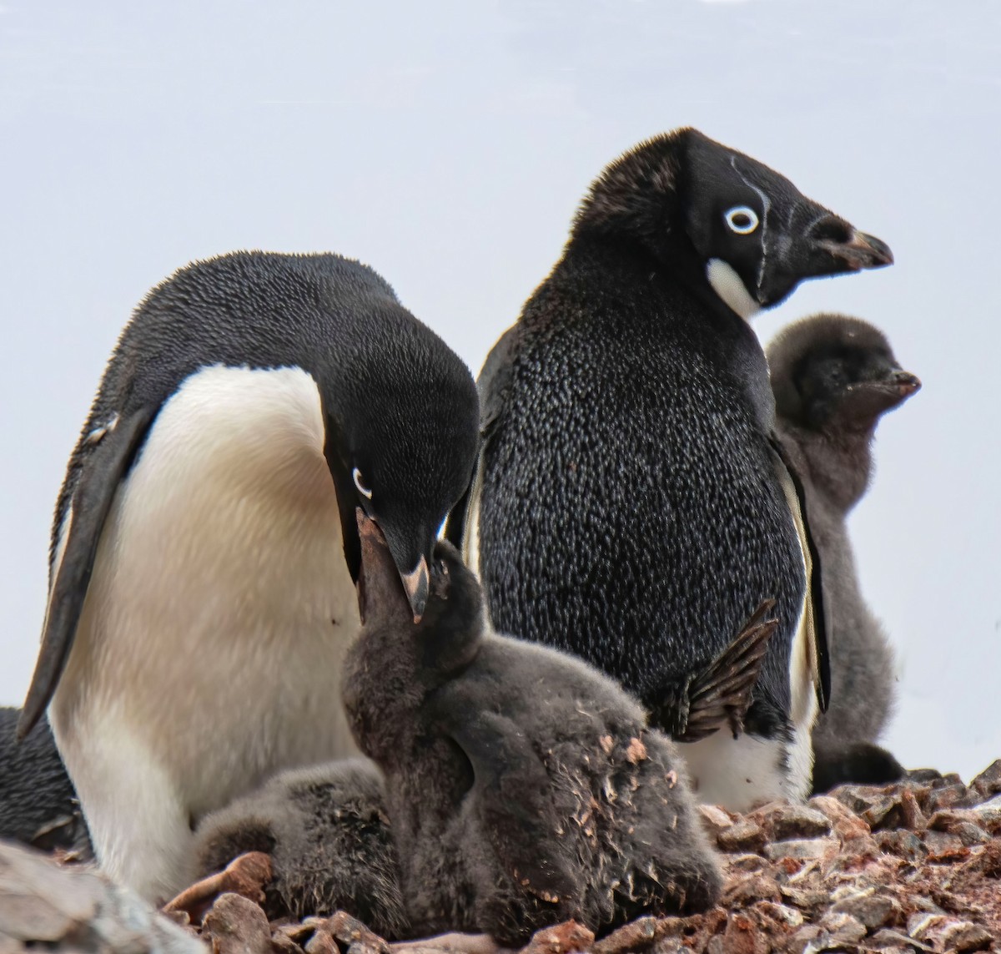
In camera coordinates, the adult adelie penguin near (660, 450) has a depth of 1.42 m.
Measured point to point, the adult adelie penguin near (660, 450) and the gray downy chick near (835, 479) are 0.38 m apart.
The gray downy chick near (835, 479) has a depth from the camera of 1.76 m.
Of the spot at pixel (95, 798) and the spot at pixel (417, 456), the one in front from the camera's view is the spot at pixel (417, 456).
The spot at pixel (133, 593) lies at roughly 1.30 m from the camera.
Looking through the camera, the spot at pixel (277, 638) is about 1.32 m away.
